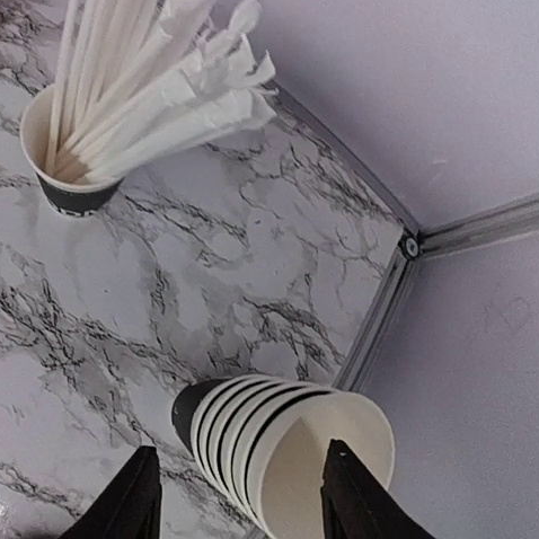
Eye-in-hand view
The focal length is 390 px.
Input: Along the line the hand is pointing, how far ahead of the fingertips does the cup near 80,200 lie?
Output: 7.6 inches.
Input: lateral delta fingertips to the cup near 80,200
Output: Left: 4.4 inches.
